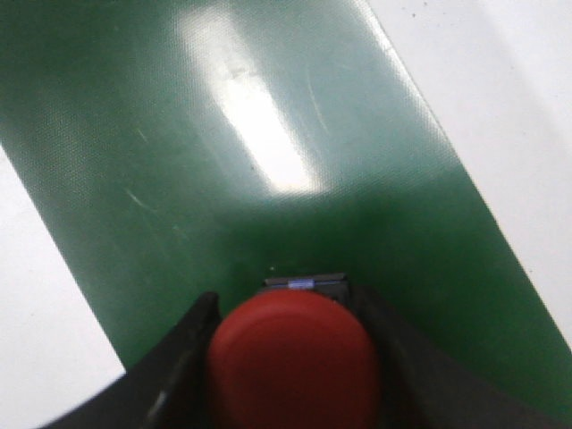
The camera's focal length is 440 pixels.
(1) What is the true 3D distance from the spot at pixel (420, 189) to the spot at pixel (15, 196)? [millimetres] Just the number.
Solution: 221
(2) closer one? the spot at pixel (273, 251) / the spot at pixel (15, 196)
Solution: spot at pixel (273, 251)
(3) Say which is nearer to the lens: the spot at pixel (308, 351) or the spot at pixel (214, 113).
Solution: spot at pixel (308, 351)
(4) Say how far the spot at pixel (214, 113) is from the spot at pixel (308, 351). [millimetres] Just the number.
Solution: 105
